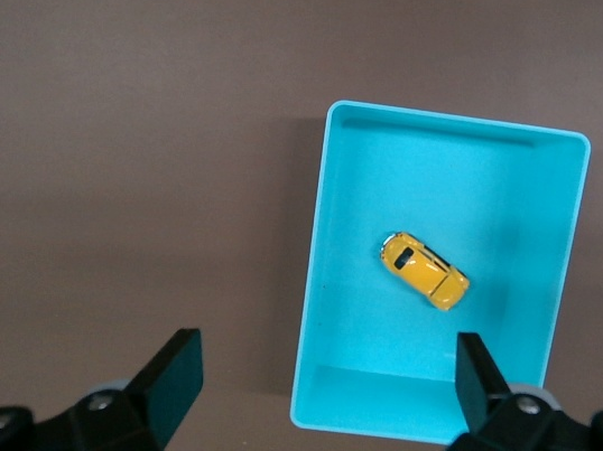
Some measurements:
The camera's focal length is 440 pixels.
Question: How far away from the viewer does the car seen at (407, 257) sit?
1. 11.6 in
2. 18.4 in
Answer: 2. 18.4 in

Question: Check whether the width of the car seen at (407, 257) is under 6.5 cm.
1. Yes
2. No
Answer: 1. Yes

